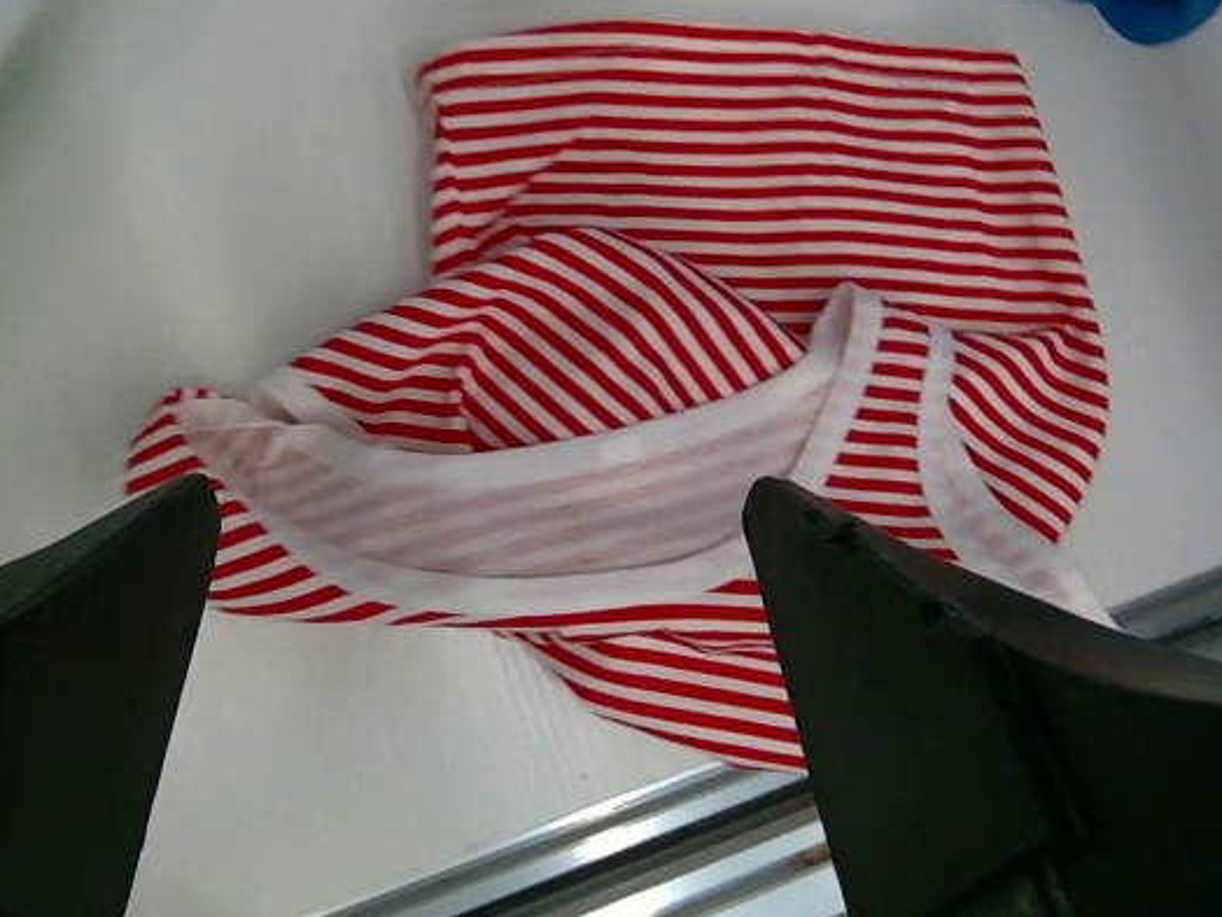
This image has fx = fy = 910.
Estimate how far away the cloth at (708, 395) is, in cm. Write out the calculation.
Actual span ≈ 33.2 cm
Edge pixels: (275, 372), (1101, 417)
Span in pixels = √((1101 − 275)² + (417 − 372)²) = 827 px
Distance = focal length × actual span / span in pixels = 910 × 33.2 / 827 = 36.5 cm
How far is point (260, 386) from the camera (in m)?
0.335
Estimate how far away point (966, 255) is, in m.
0.385
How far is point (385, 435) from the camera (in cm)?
33.5
